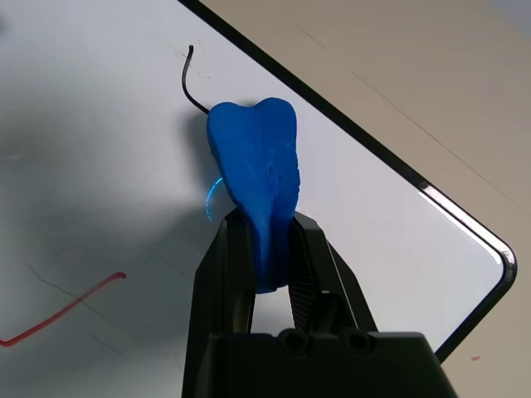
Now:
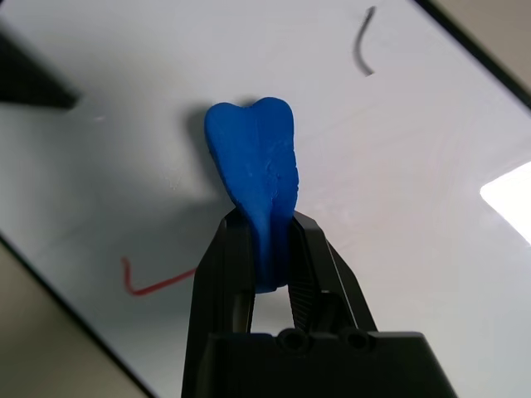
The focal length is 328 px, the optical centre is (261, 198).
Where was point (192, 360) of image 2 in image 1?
on the gripper
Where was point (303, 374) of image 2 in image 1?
on the gripper
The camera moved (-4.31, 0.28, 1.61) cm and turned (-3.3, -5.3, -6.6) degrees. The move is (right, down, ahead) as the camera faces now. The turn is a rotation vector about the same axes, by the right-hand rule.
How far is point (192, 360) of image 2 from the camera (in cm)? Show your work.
In image 1: it moves with the camera, so can't triangulate
Depth by eye ≈ 7.1 cm
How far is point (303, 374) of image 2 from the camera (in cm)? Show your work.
In image 1: it moves with the camera, so can't triangulate
Depth by eye ≈ 6.0 cm
